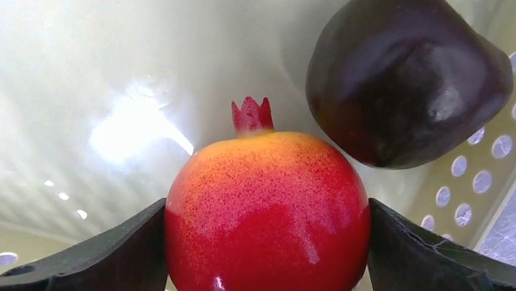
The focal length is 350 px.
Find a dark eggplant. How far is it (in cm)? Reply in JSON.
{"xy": [404, 81], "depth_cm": 10.1}
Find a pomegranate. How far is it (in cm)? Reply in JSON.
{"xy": [267, 213], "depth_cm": 10.6}
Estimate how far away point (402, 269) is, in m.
0.10
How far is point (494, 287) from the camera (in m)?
0.06
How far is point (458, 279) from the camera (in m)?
0.07
